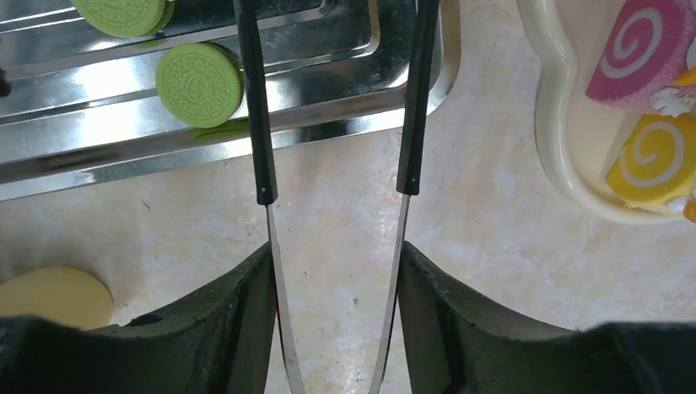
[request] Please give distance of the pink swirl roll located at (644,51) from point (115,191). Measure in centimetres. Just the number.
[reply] 30
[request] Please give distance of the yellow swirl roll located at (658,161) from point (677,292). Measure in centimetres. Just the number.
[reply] 15
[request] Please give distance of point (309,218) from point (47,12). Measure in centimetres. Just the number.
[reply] 18
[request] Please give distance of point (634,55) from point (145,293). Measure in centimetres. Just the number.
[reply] 33
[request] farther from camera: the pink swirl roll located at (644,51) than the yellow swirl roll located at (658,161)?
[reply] no
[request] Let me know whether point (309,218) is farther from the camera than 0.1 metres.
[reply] yes
